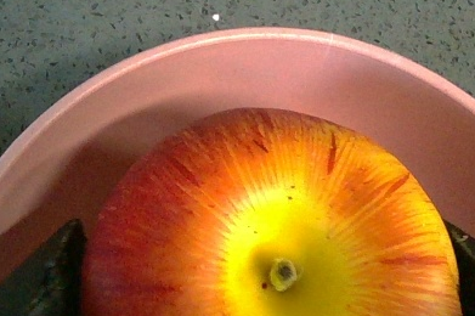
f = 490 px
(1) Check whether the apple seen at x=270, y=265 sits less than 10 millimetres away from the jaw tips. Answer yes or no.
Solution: no
